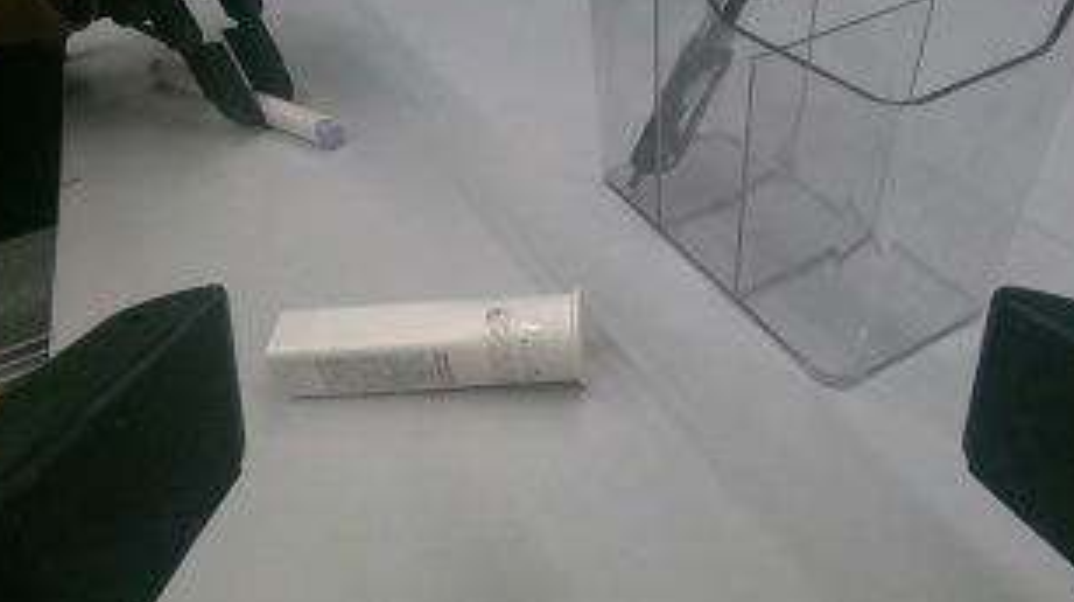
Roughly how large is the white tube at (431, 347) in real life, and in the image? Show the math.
True size ≈ 8.6 cm
Edges: (271, 358), (581, 337)
Apparent size = √((581 − 271)² + (358 − 337)²) = 311 px
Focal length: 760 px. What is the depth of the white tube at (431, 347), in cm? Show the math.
Distance = focal length × true size ÷ apparent size = 760 × 8.6 ÷ 311 = 21.0 cm
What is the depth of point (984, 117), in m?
0.16
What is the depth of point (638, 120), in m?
0.24
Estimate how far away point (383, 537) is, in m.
0.18
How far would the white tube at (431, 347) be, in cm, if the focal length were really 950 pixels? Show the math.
Distance = focal length × true size ÷ apparent size = 950 × 8.6 ÷ 311 = 26.3 cm
